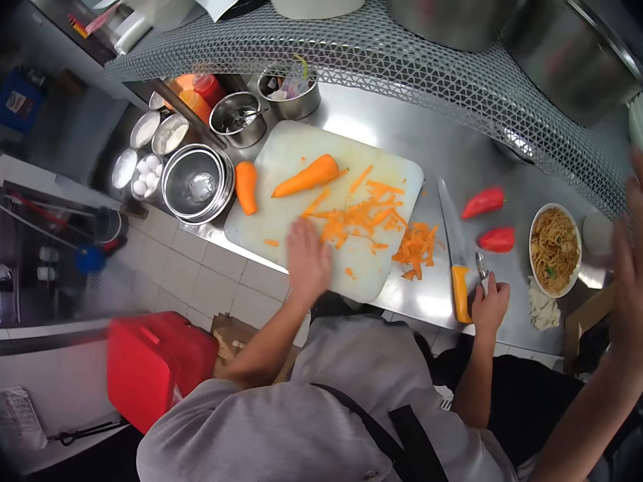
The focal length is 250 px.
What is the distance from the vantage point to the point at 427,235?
0.517 metres

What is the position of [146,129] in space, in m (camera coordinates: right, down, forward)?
(-0.669, -0.425, 0.699)

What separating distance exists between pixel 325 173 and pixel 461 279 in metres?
0.389

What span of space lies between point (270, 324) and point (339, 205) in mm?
287

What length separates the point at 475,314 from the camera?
0.438m

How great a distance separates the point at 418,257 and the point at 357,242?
0.478ft

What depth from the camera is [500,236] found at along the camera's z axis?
470 mm

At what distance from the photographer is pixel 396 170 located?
0.544m

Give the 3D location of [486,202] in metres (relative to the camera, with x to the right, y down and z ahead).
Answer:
(0.396, -0.092, 0.492)

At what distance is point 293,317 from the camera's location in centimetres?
46.0

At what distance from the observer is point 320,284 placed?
0.491 metres

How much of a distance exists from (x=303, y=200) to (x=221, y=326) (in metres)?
1.228

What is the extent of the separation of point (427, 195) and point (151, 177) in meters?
0.820

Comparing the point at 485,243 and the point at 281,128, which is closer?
the point at 485,243

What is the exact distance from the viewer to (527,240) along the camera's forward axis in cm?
49.4

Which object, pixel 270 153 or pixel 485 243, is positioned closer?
pixel 485 243

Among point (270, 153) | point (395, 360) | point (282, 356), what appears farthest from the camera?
point (270, 153)

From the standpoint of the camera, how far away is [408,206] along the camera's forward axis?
526 mm

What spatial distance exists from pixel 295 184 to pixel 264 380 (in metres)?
0.401

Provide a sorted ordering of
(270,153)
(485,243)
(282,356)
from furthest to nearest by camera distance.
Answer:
(270,153)
(485,243)
(282,356)

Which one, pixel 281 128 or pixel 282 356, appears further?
pixel 281 128

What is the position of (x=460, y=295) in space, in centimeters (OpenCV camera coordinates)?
(31.6, 12.4, 49.0)

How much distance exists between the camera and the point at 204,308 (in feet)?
4.771
